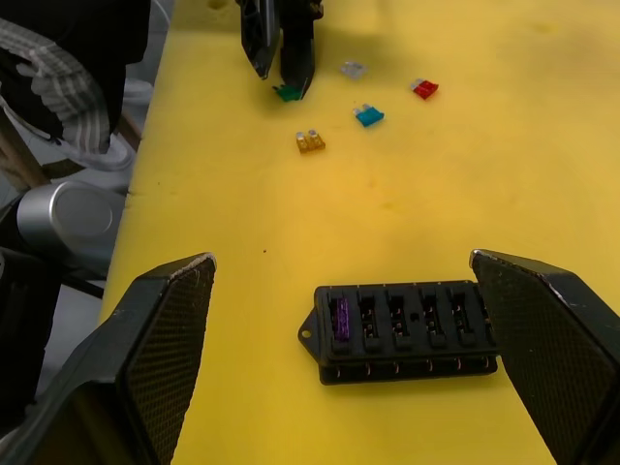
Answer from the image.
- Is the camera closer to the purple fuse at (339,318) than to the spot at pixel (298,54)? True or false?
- True.
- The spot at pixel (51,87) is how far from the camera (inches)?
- About 22.5 inches.
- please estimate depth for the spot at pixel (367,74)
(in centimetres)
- Around 31.8 centimetres.
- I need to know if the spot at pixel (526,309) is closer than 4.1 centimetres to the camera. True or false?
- False.
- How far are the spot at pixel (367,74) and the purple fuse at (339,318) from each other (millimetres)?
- I'd say 225 millimetres.
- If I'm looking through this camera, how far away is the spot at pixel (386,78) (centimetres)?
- About 31.7 centimetres.
